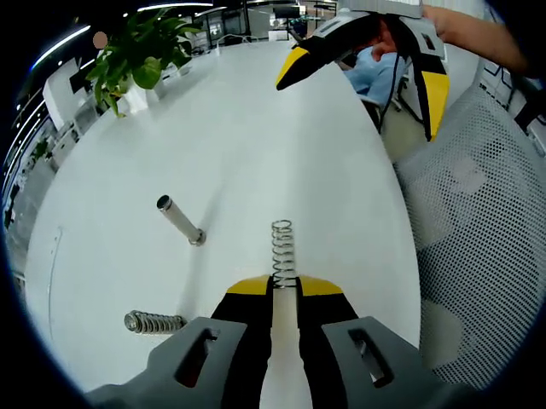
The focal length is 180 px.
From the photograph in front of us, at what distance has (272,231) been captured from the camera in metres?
0.15

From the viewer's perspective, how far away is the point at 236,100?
30.4cm

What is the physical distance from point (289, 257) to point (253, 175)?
93 mm

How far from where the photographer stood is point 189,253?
0.458ft

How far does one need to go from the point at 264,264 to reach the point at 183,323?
8.4cm

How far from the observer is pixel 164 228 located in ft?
0.50

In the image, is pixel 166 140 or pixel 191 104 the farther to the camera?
pixel 191 104

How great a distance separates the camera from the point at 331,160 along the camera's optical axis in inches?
7.76

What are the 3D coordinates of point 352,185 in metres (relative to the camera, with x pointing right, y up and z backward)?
(0.076, 0.014, -0.176)

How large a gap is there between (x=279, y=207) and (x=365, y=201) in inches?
3.35

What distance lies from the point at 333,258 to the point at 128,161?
1.110ft

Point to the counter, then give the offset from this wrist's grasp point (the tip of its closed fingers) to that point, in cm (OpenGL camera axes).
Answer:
[256,128], offset (-3.6, 15.9, -12.4)

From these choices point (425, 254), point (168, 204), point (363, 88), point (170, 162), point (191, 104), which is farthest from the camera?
point (363, 88)

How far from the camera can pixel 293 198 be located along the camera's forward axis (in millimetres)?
169

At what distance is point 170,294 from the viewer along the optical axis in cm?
11.7

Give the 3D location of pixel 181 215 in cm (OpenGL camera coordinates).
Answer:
(-7.0, -1.1, -11.4)

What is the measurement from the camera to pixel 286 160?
198 millimetres
